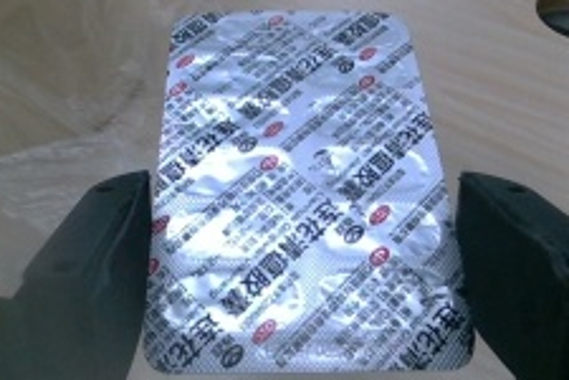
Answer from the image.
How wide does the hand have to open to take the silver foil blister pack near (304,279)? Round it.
Around 5 centimeters across.
